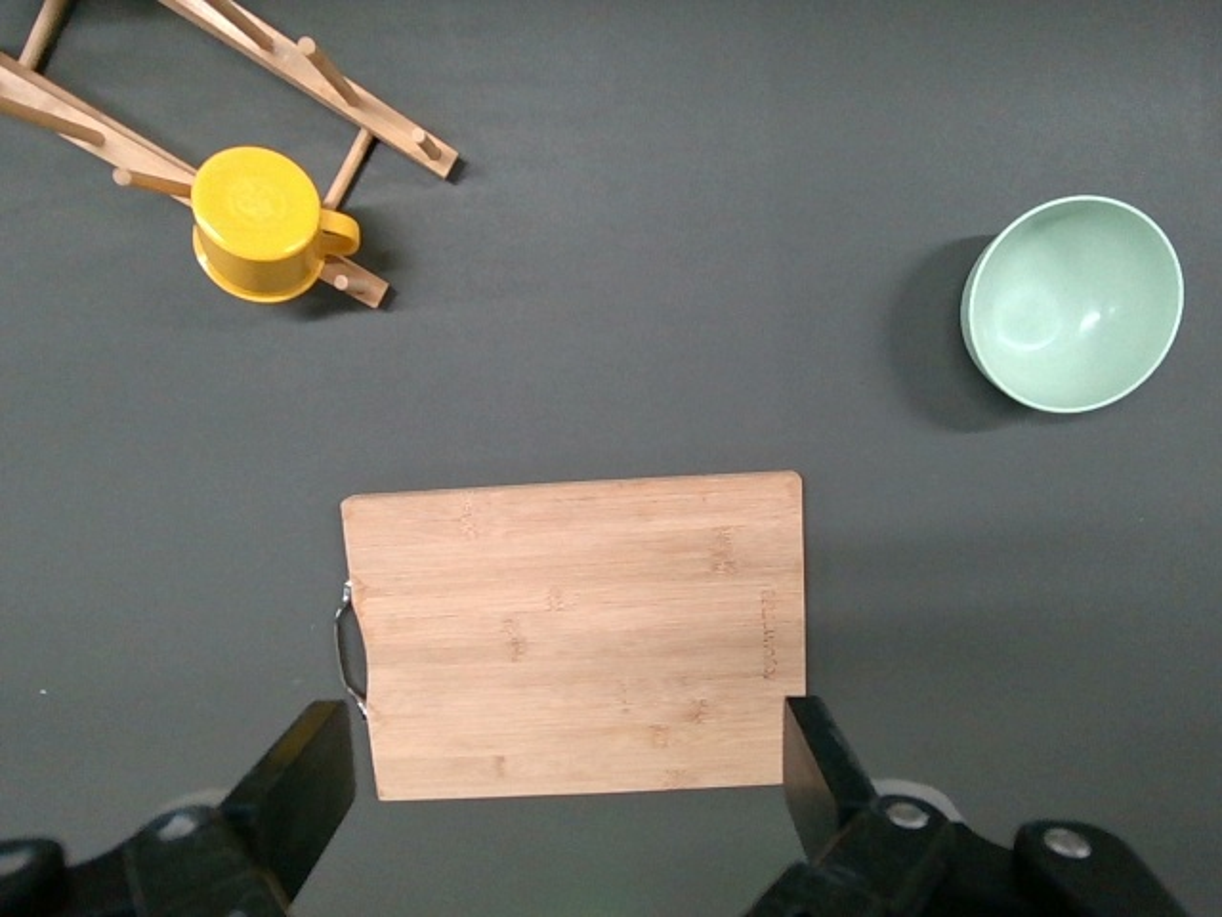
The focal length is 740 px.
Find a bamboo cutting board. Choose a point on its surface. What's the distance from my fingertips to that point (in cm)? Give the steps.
Where the fingertips would meet: at (570, 746), depth ≈ 16.4 cm
Bamboo cutting board: at (596, 635), depth ≈ 54.6 cm
Forward = object depth - fingertip depth = 54.6 - 16.4 = 38.2 cm
Right of the fingertips ≈ -0.5 cm
Down from the fingertips ≈ 6.2 cm
Distance = sqrt(forward^2 + right^2 + down^2) = sqrt(38.2^2 + (-0.5)^2 + 6.2^2) = 38.7 cm
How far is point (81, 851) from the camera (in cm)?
58.8
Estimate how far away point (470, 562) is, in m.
0.540
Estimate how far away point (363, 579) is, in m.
0.544
